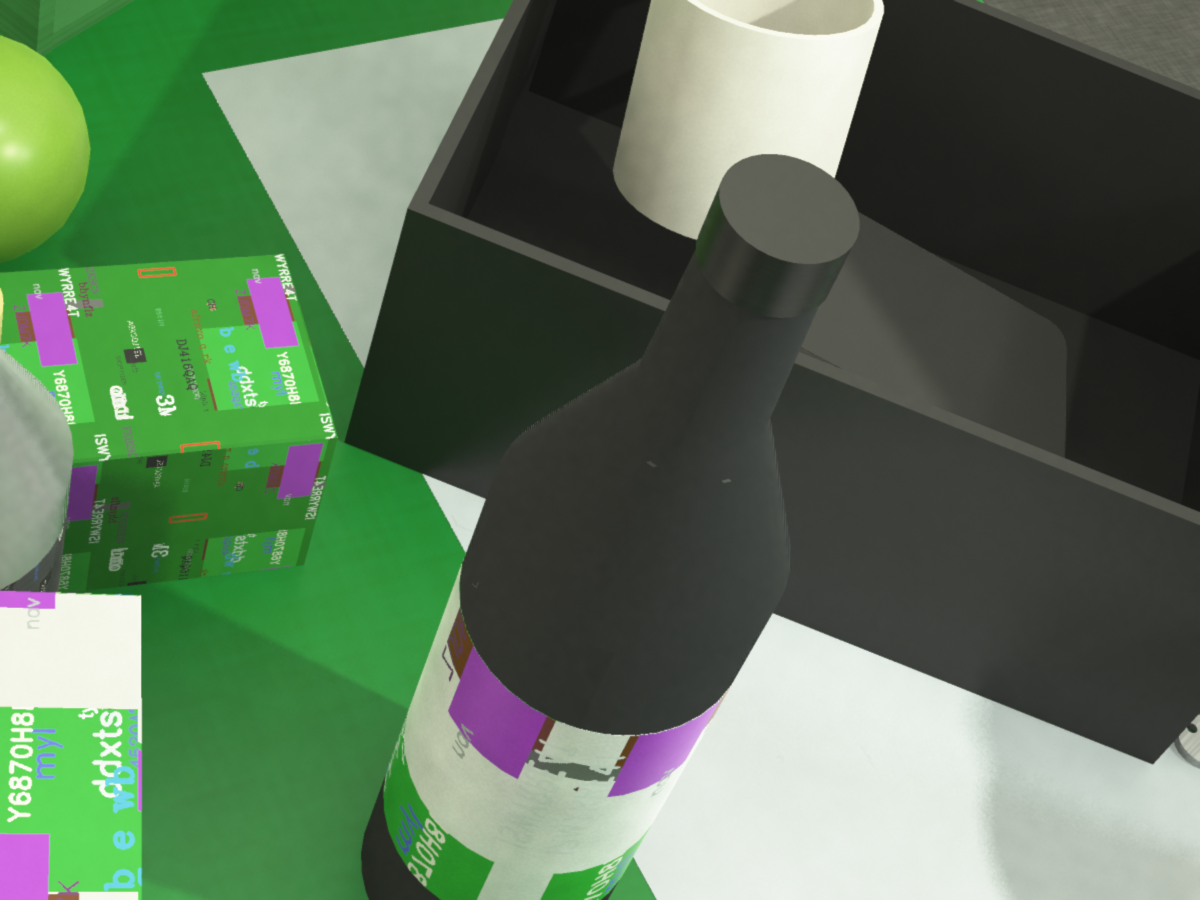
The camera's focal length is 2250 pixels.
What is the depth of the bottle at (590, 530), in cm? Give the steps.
Physical span ≈ 7.4 cm
Opposite edges: (488, 493), (778, 600)
Span in the image = sqrt((778 - 488)^2 + (600 - 493)^2) = 309 px
Depth = focal length * physical span / span in the image = 2250 * 7.4 / 309 = 53.9 cm
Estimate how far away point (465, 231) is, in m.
0.680
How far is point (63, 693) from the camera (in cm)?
50.3
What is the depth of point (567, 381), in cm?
71.7
